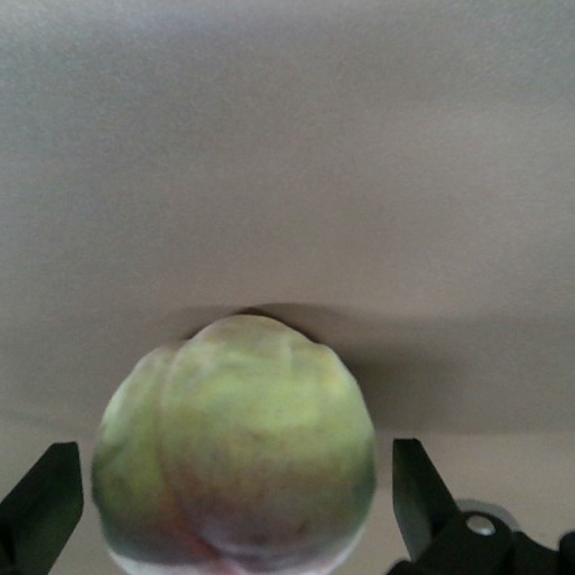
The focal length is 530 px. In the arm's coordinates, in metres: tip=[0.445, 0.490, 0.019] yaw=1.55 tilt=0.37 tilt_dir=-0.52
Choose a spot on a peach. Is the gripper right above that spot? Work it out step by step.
Peach: pixel (234, 462)
Spot straight below the gripper: (250, 407)
Offset right in the picture: about 0.007 m (measured parallel to the ground, though from here the point appears left of the landing spot)
Offset up in the picture: about 0.027 m (measured parallel to the ground, though from here the point appears below the landing spot)
Picture right, in the arm's axes = (cos(yaw), sin(yaw)) = (cos(1.55), sin(1.55)) = (0.021, 1.000)
Picture up, in the arm's axes = (-sin(yaw), cos(yaw)) = (-1.000, 0.021)
Move = offset right * picture right + offset up * picture up = 0.007 * (0.021, 1.000) + 0.027 * (-1.000, 0.021) = (-0.027, 0.008) m
Target = tip + move = (0.445, 0.490) + (-0.027, 0.008) = (0.418, 0.498) m
Distance to move = sqrt((-0.027)^2 + 0.008^2) = 0.028 m
Lined up (within 0.02 m)? 0.028 >= 0.02, so no
